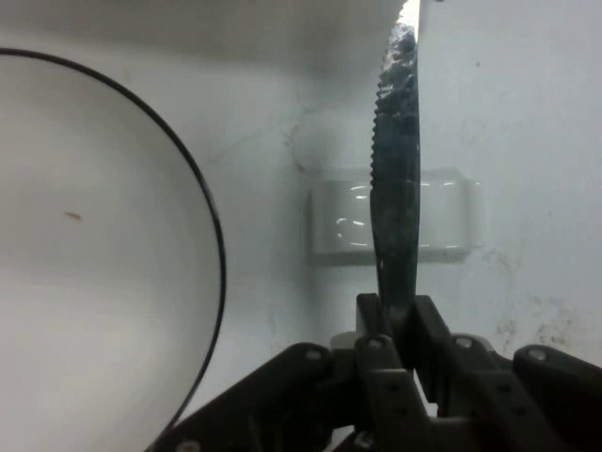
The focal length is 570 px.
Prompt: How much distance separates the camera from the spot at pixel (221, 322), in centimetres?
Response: 24.7

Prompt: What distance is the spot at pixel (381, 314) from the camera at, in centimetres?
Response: 16.4

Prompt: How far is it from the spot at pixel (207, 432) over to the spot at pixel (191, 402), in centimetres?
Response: 16.3

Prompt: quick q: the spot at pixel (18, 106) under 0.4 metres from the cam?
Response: yes

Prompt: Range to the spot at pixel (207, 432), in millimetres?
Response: 103

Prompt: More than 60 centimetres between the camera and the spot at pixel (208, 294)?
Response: no

